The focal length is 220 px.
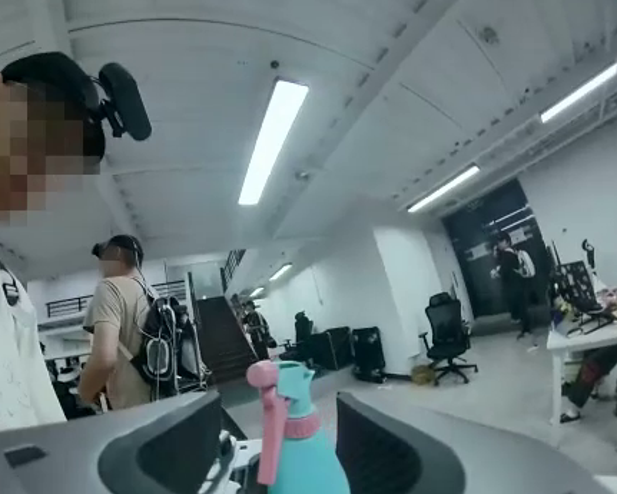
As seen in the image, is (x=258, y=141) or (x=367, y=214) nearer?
(x=258, y=141)

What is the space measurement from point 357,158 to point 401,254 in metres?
1.826

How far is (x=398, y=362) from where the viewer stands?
116.89 inches

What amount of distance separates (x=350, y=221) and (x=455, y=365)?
110.48 inches

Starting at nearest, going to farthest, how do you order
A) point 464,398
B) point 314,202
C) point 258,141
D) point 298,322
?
point 258,141 → point 464,398 → point 314,202 → point 298,322

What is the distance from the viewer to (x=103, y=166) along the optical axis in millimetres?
1348

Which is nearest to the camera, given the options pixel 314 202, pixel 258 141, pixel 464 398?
pixel 258 141

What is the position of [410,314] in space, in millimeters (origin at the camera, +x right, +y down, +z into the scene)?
(1614, 994, 3170)

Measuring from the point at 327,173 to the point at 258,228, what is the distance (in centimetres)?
146.7

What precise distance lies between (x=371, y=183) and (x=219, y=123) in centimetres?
231.5

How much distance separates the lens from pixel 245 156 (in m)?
2.035

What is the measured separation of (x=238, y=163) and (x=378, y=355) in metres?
3.361

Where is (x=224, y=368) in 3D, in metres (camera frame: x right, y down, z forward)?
(-2.021, 2.933, 4.425)

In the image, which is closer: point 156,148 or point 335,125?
point 156,148

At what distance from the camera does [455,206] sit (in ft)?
14.393

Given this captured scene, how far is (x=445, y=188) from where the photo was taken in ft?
9.398

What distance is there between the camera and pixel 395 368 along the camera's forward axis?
9.808 ft

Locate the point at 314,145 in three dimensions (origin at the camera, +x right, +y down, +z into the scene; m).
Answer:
(0.076, -1.056, 2.223)

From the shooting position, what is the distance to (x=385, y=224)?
3.718 meters

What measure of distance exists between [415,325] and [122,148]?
417.4 centimetres

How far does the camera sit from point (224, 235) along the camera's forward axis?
335.7 cm

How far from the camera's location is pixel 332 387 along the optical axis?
3.184 meters

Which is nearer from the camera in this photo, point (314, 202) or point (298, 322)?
point (314, 202)
